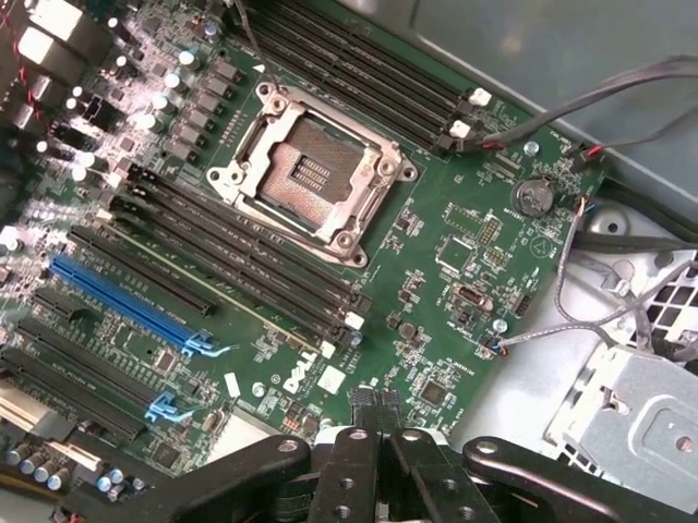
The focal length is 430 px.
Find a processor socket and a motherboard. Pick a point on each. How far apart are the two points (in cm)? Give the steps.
Processor socket: pixel (311, 174), depth ≈ 24.3 cm
Motherboard: pixel (245, 236), depth ≈ 24.2 cm
Offset in the image plane ≈ 5.1 cm
Depth offset = 24.3 - 24.2 = 0.1 cm
Straight-line distance = √(offset in the image plane² + depth offset²) = √(5.1² + 0.1²) = 5.1 cm
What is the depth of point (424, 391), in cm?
24.5
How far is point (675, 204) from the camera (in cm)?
24.8
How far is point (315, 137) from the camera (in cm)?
24.2
